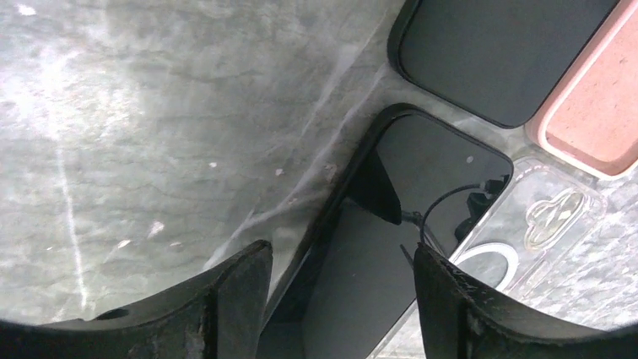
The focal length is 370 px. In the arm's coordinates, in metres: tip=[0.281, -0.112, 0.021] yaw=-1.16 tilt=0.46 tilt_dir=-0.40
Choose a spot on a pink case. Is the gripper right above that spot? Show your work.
Pink case: pixel (604, 117)
Spot straight below the gripper: (336, 237)
Gap right in the image ≈ 0.128 m
Gap up in the image ≈ 0.040 m
Image right, in the arm's axes = (cos(yaw), sin(yaw)) = (cos(-1.16), sin(-1.16)) = (0.399, -0.917)
Image up, in the arm's axes = (-sin(yaw), cos(yaw)) = (0.917, 0.399)
Move = gap right · image right + gap up · image up = 0.128 · (0.399, -0.917) + 0.040 · (0.917, 0.399) = (0.088, -0.101) m
New position = tip + move = (0.281, -0.112) + (0.088, -0.101) = (0.369, -0.213) m
Distance to move = √(0.088² + (-0.101)²) = 0.134 m
Lined up (within 0.02 m)? 0.134 ≥ 0.02, so no
